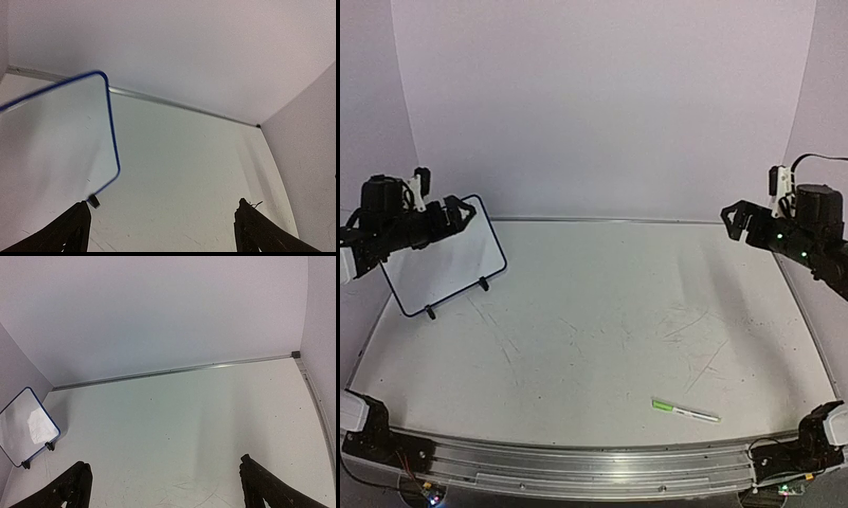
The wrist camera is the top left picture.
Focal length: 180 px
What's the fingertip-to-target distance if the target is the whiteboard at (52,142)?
The fingertips are 178mm from the whiteboard at (52,142).
